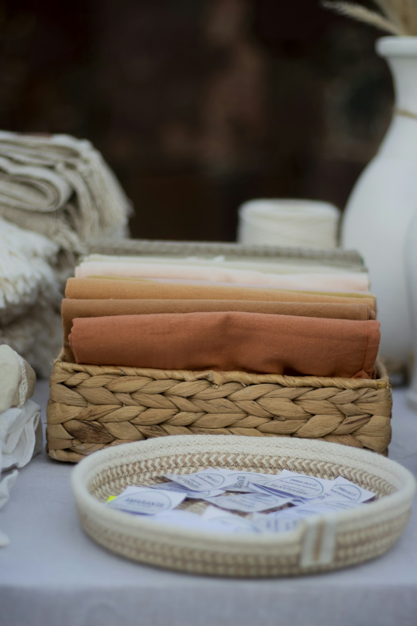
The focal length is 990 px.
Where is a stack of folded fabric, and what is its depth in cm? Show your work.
Location: (222, 315)
Endpoints: (62, 310), (377, 322)
Span in the image = √((377 − 62)² + (322 − 310)²) = 315 px
Actual span ≈ 30.7 cm
Depth = focal length × actual span ÷ span in the image = 990 × 30.7 ÷ 315 = 96.5 cm
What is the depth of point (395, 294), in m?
1.259
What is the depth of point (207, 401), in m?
0.953
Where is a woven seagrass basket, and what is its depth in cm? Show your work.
Location: (209, 407)
Endpoints: (48, 407), (391, 407)
Span in the image = 391 − 48 = 343 px
Actual span ≈ 33.0 cm
Depth = focal length × actual span ÷ span in the image = 990 × 33.0 ÷ 343 = 95.2 cm
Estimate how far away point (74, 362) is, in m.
0.978
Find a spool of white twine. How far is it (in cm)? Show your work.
Location: (289, 223)
Endpoints: (239, 221), (337, 225)
Span in the image = √((337 − 239)² + (225 − 221)²) = 98 px
Actual span ≈ 14.4 cm
Depth = focal length × actual span ÷ span in the image = 990 × 14.4 ÷ 98 = 145.5 cm
